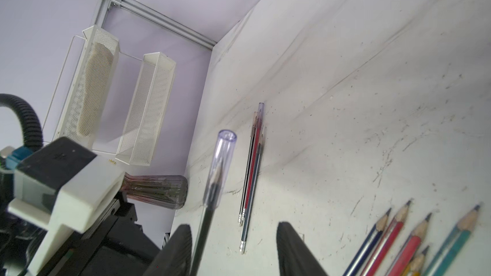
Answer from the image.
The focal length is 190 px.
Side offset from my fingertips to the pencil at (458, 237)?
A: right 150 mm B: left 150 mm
A: right 150 mm
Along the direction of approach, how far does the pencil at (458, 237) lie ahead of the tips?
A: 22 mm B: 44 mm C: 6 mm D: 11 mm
A: 22 mm
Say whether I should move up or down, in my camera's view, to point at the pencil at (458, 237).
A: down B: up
A: down
